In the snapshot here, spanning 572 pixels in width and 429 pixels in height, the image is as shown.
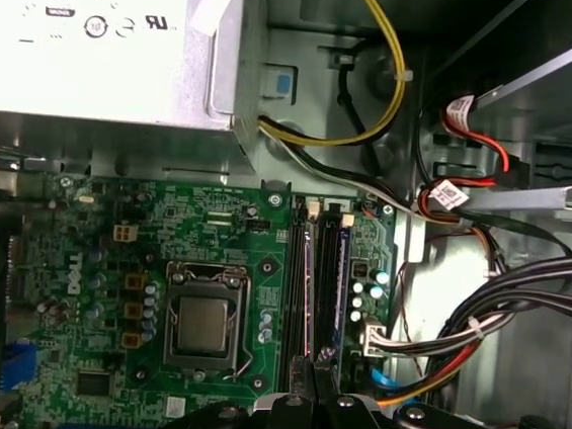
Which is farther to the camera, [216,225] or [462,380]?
[462,380]

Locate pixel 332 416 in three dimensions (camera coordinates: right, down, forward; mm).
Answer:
(12, 53, 105)

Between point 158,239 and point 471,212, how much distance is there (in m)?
0.183

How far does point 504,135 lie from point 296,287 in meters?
0.163

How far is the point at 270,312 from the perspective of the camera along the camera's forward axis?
25.6 cm

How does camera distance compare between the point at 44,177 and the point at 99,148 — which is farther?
the point at 44,177

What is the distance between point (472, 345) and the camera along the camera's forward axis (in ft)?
0.688

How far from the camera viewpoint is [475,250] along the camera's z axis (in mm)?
277

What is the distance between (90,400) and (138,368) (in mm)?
37

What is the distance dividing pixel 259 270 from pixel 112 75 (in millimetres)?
165

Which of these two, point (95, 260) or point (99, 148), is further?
point (95, 260)

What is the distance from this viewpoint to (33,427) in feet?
0.828

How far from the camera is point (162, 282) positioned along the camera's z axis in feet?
0.836

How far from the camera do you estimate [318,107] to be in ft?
0.881

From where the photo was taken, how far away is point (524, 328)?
0.931ft

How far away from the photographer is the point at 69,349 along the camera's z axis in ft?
0.833

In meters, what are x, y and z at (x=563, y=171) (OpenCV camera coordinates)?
(0.186, -0.029, 0.267)
